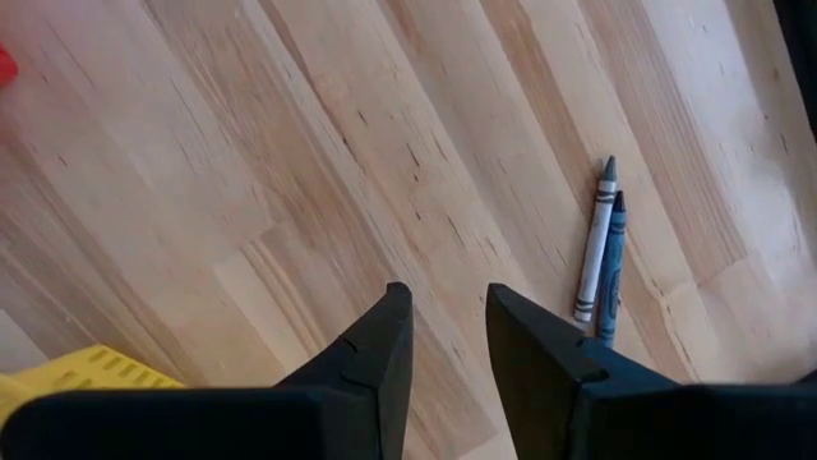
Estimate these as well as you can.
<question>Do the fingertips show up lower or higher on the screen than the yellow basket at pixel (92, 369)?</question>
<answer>In the shot, the fingertips appear higher than the yellow basket at pixel (92, 369).</answer>
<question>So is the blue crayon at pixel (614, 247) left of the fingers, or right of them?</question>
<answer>Right.</answer>
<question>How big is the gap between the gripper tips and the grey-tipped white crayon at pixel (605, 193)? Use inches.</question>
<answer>It's 5.7 in.</answer>
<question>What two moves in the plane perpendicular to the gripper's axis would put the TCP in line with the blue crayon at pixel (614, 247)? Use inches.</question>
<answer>In the gripper frame, pointing the fingers straight at the blue crayon at pixel (614, 247) calls for a shift of 3.8 in right and 1.2 in down.</answer>
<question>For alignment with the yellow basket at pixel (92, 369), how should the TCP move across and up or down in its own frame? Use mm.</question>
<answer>The in-plane displacement from the gripper axis to the yellow basket at pixel (92, 369) amounts to 150 mm left and 62 mm down.</answer>
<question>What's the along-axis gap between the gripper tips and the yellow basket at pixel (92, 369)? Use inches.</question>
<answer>1.9 in in the pointing direction.</answer>
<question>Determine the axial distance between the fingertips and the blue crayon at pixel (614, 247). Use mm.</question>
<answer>The blue crayon at pixel (614, 247) is 110 mm ahead.</answer>
